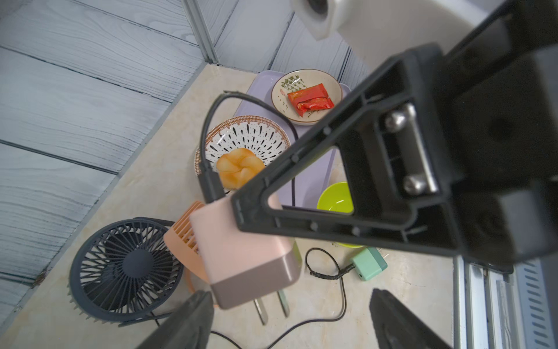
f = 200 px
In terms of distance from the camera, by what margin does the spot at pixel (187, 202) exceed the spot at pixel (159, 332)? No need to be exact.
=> Roughly 339 mm.
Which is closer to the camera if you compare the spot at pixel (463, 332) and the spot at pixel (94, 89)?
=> The spot at pixel (463, 332).
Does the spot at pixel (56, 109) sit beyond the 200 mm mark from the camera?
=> Yes.
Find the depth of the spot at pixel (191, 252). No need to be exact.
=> Roughly 225 mm.
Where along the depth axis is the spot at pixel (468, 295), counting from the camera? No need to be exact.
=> Roughly 316 mm.
